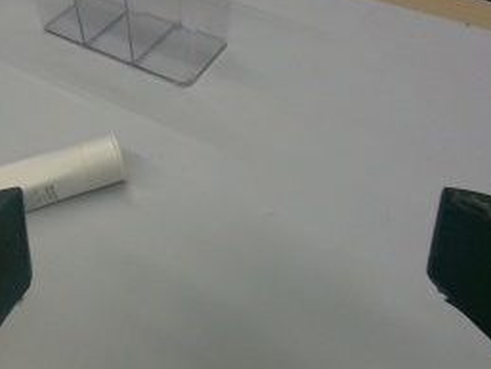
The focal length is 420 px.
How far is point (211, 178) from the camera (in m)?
0.223
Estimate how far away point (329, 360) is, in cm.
16.8
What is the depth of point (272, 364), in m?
0.167
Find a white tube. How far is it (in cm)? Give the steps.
Pixel: (75, 171)
Opposite edges: (22, 160), (35, 206)
Size in the image = sqrt((35 - 22)^2 + (206 - 160)^2) = 48 px
Physical size ≈ 2.3 cm
Depth = focal length * physical size / size in the image = 420 * 2.3 / 48 = 20.1 cm
